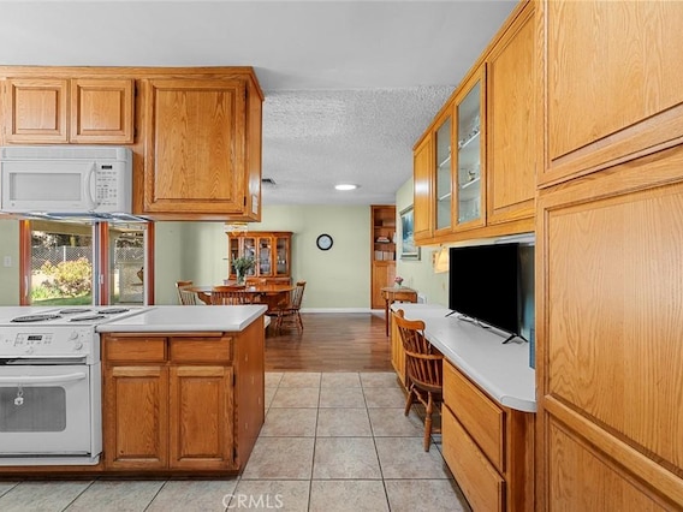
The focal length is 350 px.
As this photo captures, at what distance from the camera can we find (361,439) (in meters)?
2.39

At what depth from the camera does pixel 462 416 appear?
1600 millimetres

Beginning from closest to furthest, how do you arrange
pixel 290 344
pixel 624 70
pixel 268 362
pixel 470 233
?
1. pixel 624 70
2. pixel 470 233
3. pixel 268 362
4. pixel 290 344

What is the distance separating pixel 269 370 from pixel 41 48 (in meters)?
3.17

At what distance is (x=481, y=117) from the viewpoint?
70.7 inches

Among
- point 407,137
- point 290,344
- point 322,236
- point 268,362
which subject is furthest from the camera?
point 322,236

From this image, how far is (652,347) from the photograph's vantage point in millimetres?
702

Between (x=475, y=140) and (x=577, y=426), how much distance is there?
156cm

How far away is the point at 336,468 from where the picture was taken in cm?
207

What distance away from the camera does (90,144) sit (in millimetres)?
2170

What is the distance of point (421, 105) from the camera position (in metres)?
2.68

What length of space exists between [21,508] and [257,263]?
581 cm

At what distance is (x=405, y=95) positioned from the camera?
2.52 meters

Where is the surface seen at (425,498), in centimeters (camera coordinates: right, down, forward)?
(43, 124, 182)

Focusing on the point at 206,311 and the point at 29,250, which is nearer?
the point at 206,311

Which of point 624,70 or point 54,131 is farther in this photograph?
point 54,131

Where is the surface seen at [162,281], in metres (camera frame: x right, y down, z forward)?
(-3.10, 0.45, 6.09)

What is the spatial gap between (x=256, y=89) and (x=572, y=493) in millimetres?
2501

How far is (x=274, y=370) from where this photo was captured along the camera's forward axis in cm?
381

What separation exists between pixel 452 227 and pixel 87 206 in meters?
2.21

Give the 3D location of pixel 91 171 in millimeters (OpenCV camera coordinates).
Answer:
(-1487, -504, 2084)

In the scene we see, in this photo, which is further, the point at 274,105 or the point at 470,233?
the point at 274,105

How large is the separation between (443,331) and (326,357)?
7.89 feet
